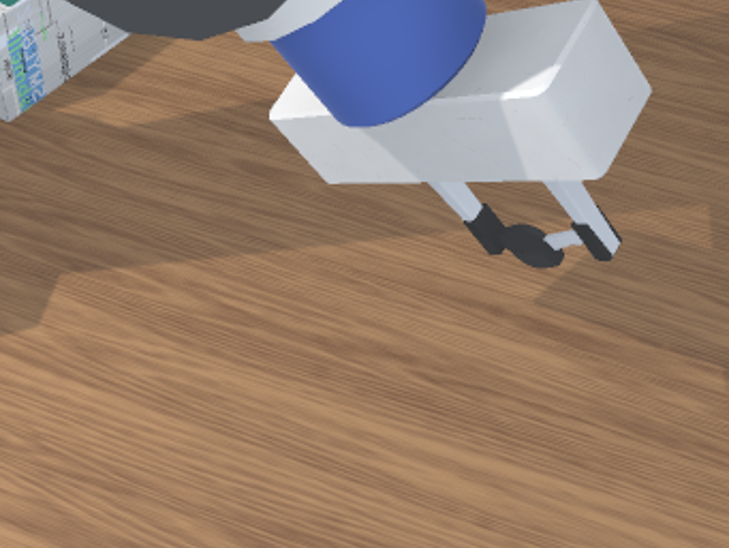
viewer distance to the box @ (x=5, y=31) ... 64.2 centimetres
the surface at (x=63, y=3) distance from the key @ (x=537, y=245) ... 34.8 centimetres
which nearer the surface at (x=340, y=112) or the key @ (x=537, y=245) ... the surface at (x=340, y=112)
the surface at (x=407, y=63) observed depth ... 39.5 centimetres
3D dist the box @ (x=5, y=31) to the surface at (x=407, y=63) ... 33.8 centimetres
